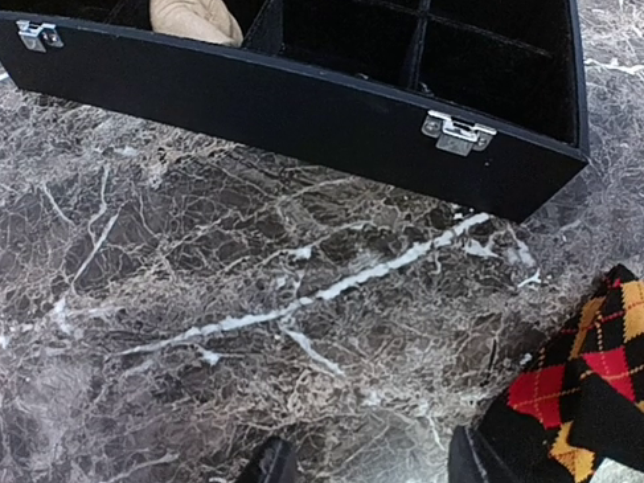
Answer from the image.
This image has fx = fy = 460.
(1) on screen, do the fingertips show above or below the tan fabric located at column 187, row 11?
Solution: below
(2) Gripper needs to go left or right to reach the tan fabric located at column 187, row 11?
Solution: left
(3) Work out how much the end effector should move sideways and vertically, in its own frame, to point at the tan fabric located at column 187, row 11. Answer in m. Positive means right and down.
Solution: [-0.106, -0.097]
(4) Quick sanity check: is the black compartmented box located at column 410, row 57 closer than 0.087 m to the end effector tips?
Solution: nope
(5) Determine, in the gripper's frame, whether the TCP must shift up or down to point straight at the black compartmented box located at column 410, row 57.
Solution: up
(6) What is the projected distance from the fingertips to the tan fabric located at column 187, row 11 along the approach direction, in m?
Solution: 0.204
